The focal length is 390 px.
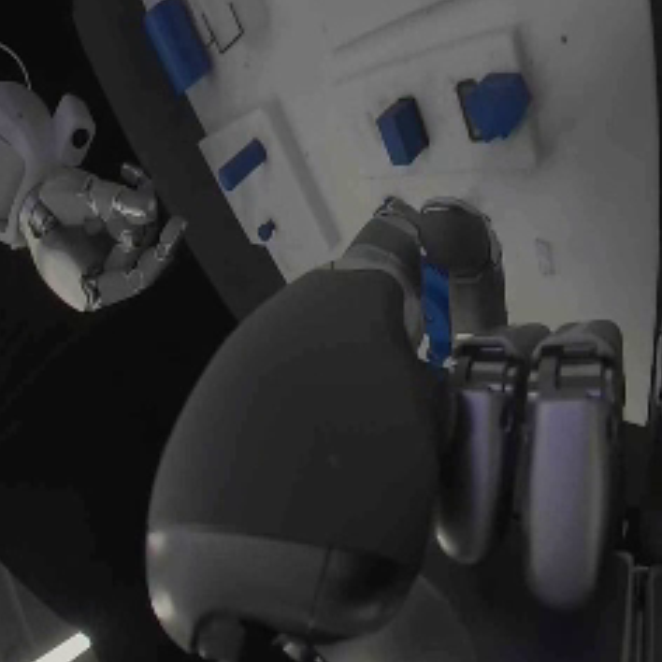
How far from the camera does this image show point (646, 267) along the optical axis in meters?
0.13

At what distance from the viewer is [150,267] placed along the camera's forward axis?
32.7 cm

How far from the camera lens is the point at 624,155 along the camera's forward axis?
11.2 cm

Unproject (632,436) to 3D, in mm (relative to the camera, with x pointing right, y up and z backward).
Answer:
(195, -63, -194)

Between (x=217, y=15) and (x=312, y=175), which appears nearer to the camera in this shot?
(x=217, y=15)

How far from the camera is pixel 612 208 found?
0.13 metres

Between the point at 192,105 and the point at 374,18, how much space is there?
27.1cm

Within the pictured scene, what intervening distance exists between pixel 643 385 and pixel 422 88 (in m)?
0.19

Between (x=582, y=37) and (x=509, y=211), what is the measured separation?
0.274 ft

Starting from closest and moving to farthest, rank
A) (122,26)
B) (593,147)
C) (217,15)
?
(593,147) → (217,15) → (122,26)

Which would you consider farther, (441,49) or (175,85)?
(175,85)

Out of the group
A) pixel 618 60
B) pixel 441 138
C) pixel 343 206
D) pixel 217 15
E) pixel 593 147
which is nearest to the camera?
pixel 618 60

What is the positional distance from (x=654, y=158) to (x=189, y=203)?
0.60m

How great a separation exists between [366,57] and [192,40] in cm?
17.3

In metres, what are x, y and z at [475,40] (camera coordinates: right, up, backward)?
(0.053, 0.093, -0.124)

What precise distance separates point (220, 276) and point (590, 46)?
0.66 m

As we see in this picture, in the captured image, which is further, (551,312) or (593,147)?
(551,312)

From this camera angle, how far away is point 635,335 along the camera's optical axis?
15.8 centimetres

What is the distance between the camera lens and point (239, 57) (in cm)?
25.4

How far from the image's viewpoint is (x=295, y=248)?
0.34m

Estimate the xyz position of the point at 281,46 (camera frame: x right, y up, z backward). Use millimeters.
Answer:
(-38, 142, -216)

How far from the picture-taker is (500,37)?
11.6 centimetres

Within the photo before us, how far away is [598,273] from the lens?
0.507 feet
